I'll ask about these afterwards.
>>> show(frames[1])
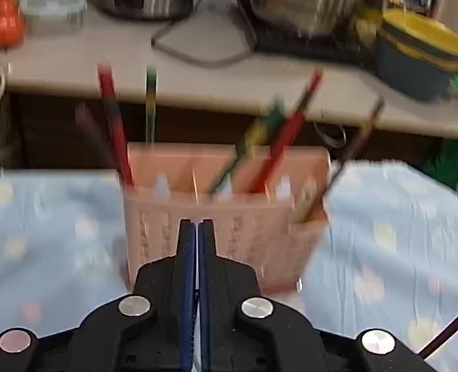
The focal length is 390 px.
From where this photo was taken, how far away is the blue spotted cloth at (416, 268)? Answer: About 0.431m.
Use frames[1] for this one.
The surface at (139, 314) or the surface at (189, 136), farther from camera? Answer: The surface at (189, 136) is farther.
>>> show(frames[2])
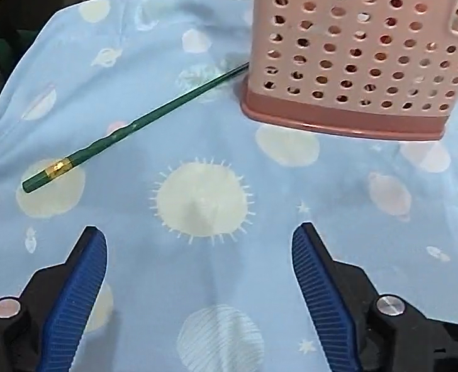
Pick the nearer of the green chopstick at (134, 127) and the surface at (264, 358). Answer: The surface at (264, 358) sits closer.
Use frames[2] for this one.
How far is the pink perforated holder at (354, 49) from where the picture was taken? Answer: 0.244m.
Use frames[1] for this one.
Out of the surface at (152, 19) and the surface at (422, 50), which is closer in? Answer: The surface at (422, 50) is closer to the camera.
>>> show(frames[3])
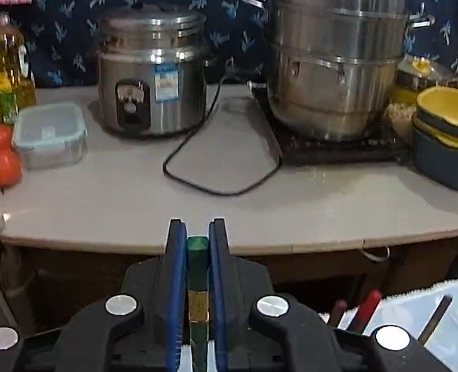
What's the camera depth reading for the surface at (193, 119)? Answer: Estimated at 0.828m.
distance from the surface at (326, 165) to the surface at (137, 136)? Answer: 0.399m
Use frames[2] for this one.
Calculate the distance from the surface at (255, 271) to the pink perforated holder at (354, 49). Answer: Approximately 0.161m.
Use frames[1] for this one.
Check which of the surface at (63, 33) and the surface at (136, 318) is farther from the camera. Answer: I'd go with the surface at (63, 33).
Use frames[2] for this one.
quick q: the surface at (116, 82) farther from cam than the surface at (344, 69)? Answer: yes
